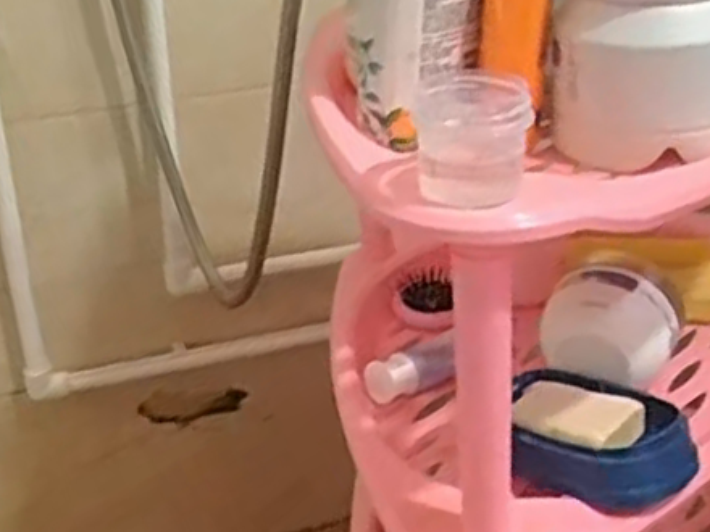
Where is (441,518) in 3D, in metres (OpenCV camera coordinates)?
(0.049, 0.143, 0.587)

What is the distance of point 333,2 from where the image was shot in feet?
2.225

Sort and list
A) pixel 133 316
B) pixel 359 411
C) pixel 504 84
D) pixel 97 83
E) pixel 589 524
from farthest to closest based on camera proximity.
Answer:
pixel 133 316 > pixel 97 83 > pixel 359 411 > pixel 589 524 > pixel 504 84

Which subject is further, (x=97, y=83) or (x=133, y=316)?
(x=133, y=316)

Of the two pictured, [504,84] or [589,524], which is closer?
[504,84]

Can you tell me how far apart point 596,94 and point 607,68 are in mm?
19

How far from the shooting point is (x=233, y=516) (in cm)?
117.3

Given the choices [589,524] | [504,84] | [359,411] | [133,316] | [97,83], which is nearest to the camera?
[504,84]

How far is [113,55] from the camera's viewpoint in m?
0.917

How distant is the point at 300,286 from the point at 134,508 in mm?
314

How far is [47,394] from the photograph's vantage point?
1.033 meters

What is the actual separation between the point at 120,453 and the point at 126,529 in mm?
95

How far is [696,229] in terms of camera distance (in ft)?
2.791

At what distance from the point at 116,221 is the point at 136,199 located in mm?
30

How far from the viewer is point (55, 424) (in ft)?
3.518

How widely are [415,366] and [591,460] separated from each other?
0.517 feet

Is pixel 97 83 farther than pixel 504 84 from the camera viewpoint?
Yes

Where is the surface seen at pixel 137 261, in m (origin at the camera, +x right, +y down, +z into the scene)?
(-0.219, -0.005, 1.023)

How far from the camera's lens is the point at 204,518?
1167mm

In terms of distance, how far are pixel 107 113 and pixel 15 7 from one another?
0.126m

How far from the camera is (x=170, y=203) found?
966 mm

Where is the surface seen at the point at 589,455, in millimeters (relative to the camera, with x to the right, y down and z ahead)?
(135, 108, 594)

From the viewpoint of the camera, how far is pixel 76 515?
112.5 centimetres
